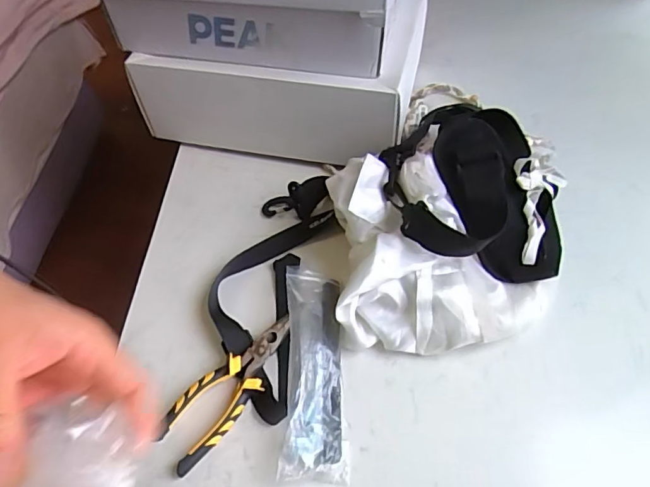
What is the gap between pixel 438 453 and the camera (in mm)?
474

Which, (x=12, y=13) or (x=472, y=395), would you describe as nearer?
(x=472, y=395)

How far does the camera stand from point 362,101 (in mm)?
588

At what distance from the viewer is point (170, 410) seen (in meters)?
0.481

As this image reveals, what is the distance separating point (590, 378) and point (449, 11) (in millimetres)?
672

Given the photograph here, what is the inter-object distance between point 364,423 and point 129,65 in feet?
1.667

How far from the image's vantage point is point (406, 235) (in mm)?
525

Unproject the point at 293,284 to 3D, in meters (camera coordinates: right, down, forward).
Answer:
(-0.035, 0.045, 0.547)

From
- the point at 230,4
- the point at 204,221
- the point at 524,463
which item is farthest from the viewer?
the point at 204,221

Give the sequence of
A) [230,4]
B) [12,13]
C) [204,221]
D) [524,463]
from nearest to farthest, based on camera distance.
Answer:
[524,463], [230,4], [204,221], [12,13]

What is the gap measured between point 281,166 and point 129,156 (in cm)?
100.9

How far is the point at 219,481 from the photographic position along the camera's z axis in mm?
460

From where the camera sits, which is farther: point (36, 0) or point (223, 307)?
point (36, 0)

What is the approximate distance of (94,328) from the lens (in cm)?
23.2

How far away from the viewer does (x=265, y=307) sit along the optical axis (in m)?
0.567

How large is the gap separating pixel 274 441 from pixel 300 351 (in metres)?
0.089

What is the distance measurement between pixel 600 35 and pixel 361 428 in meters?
0.809

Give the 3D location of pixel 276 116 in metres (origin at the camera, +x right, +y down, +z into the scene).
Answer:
(-0.063, -0.163, 0.633)

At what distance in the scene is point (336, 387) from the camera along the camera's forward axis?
491 mm

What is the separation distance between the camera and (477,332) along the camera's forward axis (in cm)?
50.6

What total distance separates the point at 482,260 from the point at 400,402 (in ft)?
0.564

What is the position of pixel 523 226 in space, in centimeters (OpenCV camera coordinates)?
(21.1, -1.8, 52.4)

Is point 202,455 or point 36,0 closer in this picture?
point 202,455
